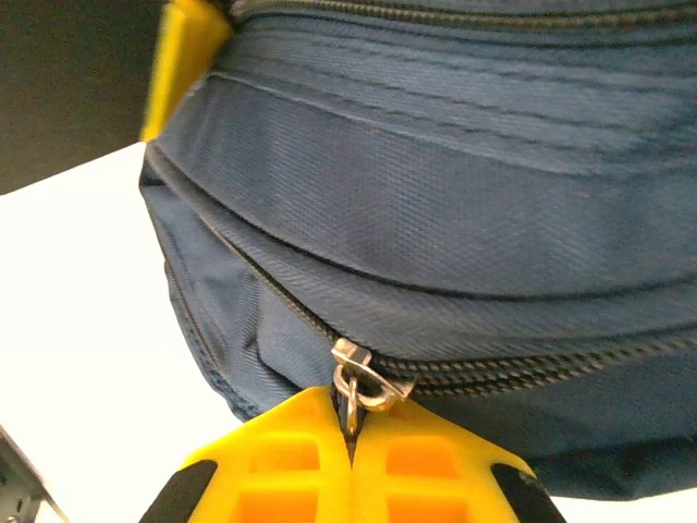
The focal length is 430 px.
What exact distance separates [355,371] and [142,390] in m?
0.275

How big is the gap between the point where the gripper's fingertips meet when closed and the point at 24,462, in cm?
40.9

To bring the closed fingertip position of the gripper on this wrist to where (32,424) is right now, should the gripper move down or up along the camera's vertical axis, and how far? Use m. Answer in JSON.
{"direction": "down", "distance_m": 0.105}

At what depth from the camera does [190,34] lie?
0.303ft

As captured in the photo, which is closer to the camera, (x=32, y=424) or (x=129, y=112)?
(x=129, y=112)

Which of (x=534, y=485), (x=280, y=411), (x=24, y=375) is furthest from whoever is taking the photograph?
(x=24, y=375)

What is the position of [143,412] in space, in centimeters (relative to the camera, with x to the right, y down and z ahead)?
(-14.2, 10.5, 29.7)

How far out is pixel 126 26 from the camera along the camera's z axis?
8.1cm

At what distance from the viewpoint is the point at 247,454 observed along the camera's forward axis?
65 mm

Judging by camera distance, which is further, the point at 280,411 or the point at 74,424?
the point at 74,424

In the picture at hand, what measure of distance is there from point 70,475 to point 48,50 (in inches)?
14.34

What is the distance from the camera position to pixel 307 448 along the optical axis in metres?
0.070

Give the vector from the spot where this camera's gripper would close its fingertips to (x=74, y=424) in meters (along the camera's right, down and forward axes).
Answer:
(-0.215, 0.095, 0.240)

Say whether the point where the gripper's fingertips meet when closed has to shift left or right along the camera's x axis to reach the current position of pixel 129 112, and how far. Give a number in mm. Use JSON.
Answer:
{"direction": "left", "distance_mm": 51}

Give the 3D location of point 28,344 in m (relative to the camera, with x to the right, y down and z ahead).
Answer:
(-0.283, 0.074, 0.377)

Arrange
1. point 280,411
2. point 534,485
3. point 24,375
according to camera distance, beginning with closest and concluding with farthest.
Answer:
point 534,485, point 280,411, point 24,375

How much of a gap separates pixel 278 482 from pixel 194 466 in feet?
0.043

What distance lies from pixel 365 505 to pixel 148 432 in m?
0.289

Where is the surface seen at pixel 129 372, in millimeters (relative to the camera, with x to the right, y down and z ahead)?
(-158, 80, 308)

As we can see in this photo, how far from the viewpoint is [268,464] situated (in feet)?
0.229

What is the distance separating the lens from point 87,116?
0.298 ft

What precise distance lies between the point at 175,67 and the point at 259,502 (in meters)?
0.089

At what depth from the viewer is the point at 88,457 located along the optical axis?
322mm

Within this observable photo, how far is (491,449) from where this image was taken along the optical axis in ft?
0.219

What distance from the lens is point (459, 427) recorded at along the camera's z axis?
73 millimetres

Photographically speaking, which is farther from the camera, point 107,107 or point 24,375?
point 24,375
